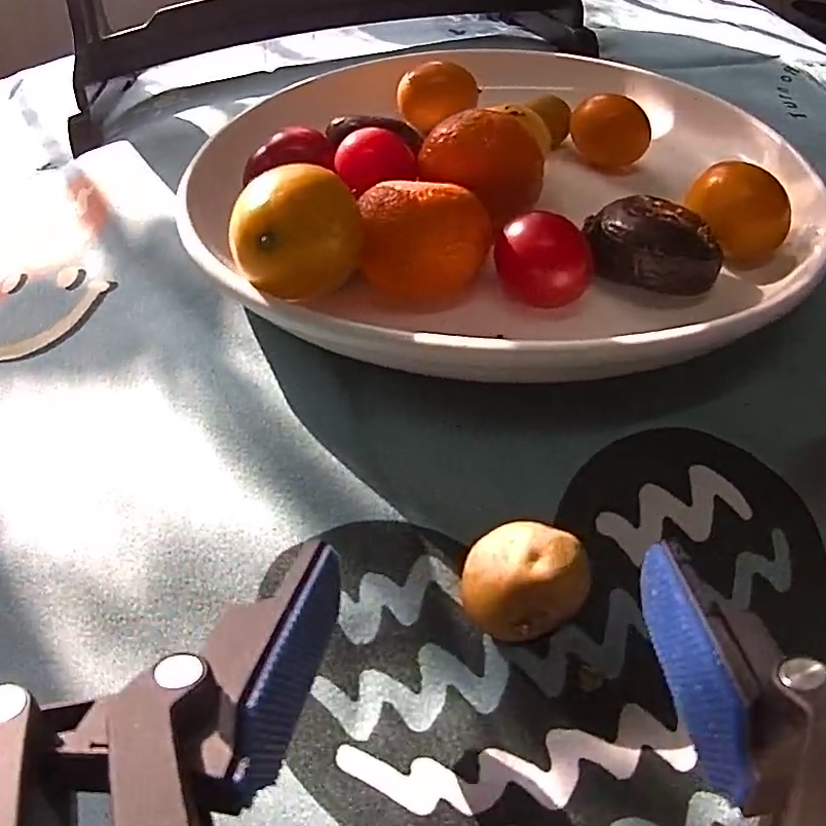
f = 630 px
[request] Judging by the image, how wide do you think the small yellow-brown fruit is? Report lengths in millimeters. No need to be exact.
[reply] 29
